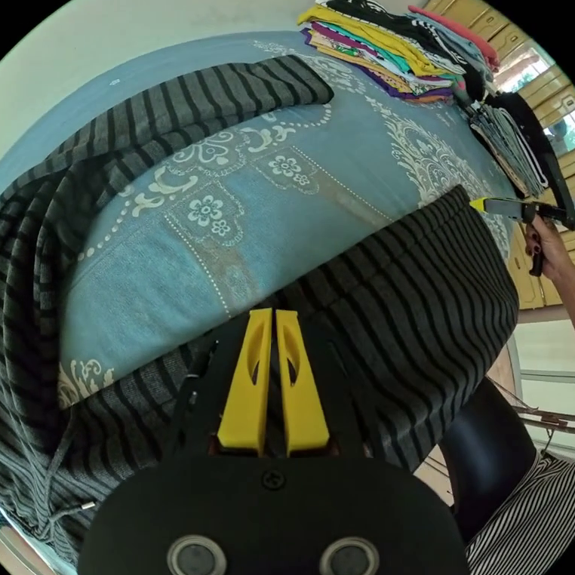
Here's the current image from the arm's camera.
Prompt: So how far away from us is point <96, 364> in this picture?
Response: 9.6 inches

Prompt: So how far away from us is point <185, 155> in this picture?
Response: 13.9 inches

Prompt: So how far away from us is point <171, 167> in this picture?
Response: 13.4 inches

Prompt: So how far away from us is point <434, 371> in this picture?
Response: 12.8 inches

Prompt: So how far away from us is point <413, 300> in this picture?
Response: 14.0 inches

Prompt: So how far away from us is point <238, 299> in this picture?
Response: 12.4 inches

